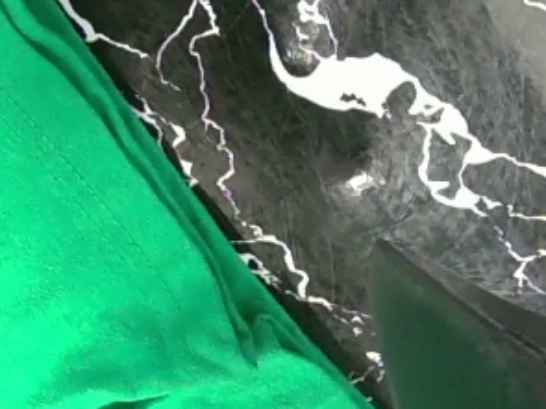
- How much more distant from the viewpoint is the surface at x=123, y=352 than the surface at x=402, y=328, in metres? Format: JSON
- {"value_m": 0.063}
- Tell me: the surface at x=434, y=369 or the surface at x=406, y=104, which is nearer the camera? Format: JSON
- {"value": "surface at x=434, y=369"}
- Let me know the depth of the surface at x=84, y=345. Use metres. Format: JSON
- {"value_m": 0.198}
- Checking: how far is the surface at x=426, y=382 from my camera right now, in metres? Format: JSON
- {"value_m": 0.125}
